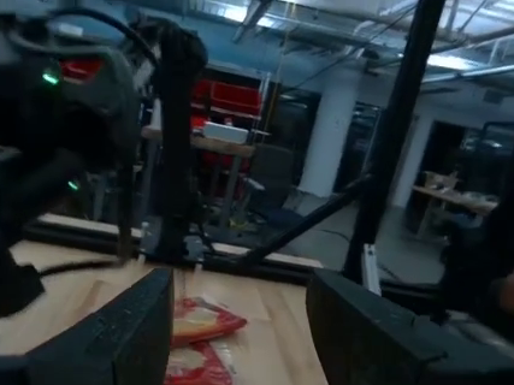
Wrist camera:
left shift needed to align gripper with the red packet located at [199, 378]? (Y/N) Y.
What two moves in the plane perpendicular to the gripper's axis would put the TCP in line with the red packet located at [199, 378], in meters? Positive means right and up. (-0.023, -0.248)
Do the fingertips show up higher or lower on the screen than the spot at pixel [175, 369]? Higher.
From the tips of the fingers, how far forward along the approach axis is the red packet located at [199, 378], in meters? 0.237
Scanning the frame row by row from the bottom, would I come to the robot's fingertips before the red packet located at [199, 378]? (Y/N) N.
